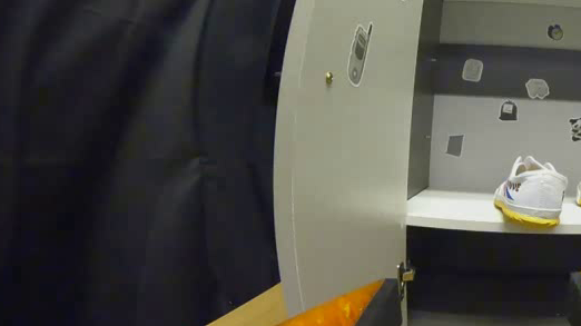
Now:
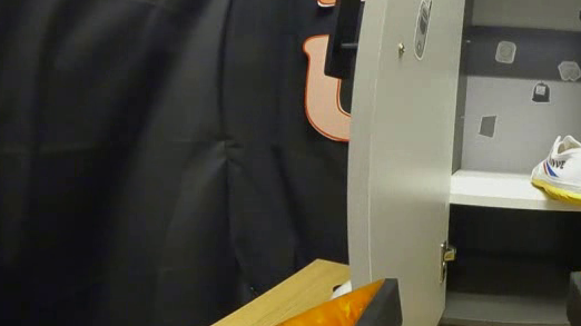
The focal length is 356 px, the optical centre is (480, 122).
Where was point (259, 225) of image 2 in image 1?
[236, 240]
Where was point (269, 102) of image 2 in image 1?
[244, 119]
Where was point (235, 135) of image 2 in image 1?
[210, 150]
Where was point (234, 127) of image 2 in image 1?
[209, 143]
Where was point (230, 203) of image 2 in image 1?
[207, 218]
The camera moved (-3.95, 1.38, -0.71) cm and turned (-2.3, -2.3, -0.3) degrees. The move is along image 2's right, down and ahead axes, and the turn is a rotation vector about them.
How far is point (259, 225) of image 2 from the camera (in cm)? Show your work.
In image 1: (236, 240)
Lens distortion: too large to triangulate
Estimated depth ≈ 88.8 cm
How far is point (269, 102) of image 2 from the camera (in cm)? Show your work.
In image 1: (244, 119)
Lens distortion: too large to triangulate
Estimated depth ≈ 91.2 cm
